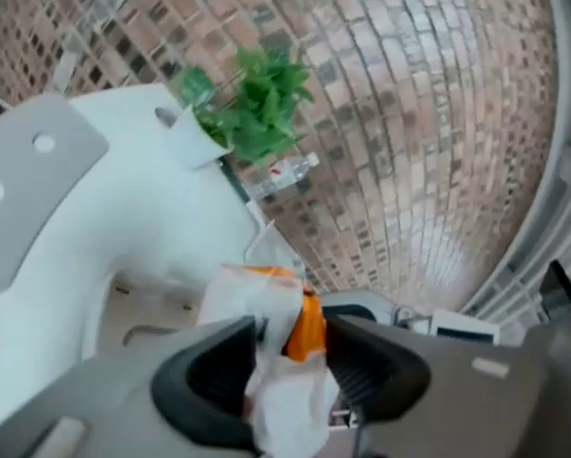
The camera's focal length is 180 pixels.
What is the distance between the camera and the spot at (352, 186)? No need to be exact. Around 52 centimeters.
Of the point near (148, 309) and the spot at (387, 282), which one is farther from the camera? The spot at (387, 282).
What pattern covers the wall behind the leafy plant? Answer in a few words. Rows of bricks
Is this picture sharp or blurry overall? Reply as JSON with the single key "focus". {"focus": "blurry"}
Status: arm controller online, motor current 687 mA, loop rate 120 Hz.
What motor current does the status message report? The reported motor current is 687 mA.
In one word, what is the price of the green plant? Unknown
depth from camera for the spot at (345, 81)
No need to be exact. Around 33 centimeters.
